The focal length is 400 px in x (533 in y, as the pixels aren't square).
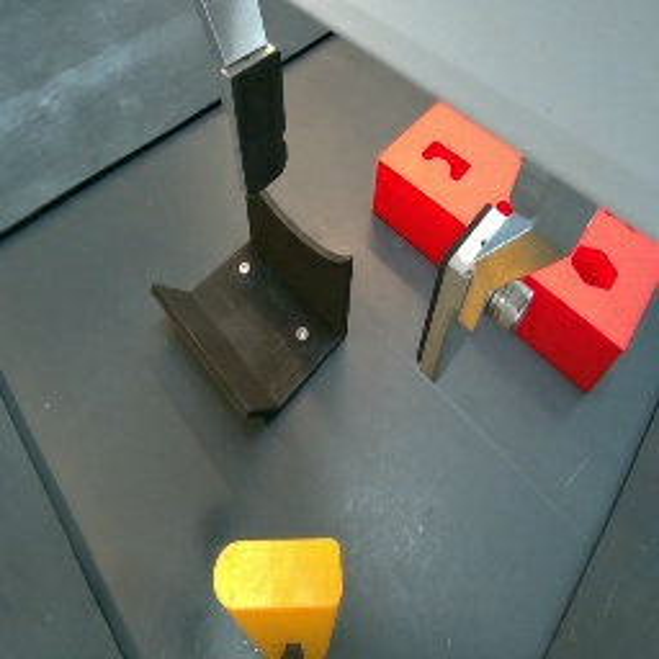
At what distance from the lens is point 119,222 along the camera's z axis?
0.399m

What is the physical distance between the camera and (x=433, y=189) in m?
0.354

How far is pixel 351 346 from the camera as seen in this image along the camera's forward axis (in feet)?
1.116

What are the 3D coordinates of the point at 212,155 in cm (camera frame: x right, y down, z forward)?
(-12.3, -14.6, 44.8)

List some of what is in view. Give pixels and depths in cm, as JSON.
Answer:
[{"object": "dark fixture", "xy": [261, 323], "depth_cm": 34.0}]

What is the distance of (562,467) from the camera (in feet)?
0.969

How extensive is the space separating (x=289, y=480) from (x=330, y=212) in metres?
0.213

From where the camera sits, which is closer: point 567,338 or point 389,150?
point 567,338

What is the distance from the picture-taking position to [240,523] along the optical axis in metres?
0.275

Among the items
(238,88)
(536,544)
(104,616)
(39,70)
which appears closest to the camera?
(238,88)

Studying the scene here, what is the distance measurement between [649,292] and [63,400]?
46.0 centimetres

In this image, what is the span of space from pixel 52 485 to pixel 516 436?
0.342m

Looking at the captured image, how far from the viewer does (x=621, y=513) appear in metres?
0.270

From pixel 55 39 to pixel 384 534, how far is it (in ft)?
1.550

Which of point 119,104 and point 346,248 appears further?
point 119,104

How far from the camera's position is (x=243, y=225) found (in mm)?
400

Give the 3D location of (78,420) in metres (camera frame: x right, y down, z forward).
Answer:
(-0.187, 0.053, 0.306)

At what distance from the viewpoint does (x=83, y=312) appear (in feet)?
1.150
